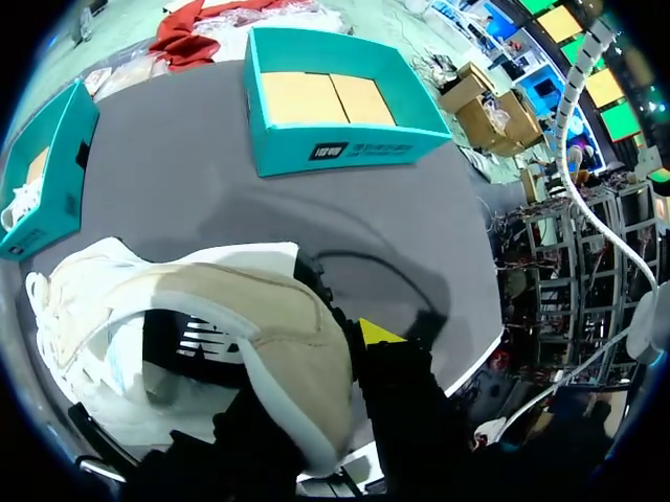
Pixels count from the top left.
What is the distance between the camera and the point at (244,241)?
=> About 0.330 metres
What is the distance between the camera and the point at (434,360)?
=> About 0.443 metres
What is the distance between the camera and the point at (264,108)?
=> About 0.233 metres
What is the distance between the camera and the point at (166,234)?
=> About 0.278 metres
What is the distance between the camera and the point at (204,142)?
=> About 0.323 metres
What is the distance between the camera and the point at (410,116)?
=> About 0.458 metres
